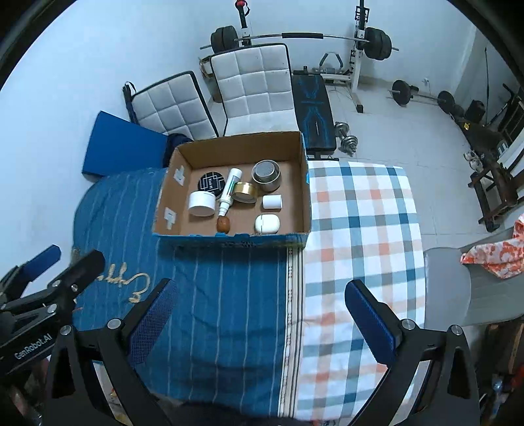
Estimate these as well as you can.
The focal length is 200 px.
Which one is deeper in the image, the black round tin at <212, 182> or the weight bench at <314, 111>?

The weight bench

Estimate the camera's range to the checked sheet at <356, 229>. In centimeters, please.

43.2 cm

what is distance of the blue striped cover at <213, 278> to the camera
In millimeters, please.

442 mm

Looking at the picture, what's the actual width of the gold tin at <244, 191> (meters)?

0.055 m

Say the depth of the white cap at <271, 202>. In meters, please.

0.455 m

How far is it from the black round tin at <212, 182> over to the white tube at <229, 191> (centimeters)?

5.6 cm

